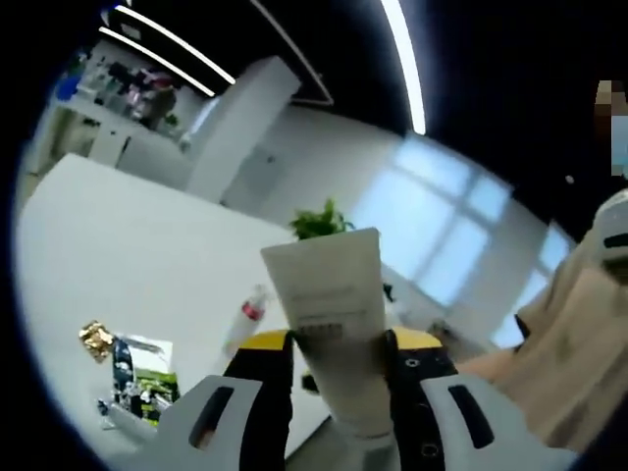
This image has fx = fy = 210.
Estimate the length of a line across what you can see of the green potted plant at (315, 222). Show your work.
Actual size ≈ 29.1 cm
Endpoints: (294, 231), (341, 213)
Size in pixels = √((341 - 294)² + (231 - 213)²) = 50 px
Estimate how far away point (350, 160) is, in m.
2.634
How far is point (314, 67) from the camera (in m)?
2.004
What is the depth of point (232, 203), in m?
3.286
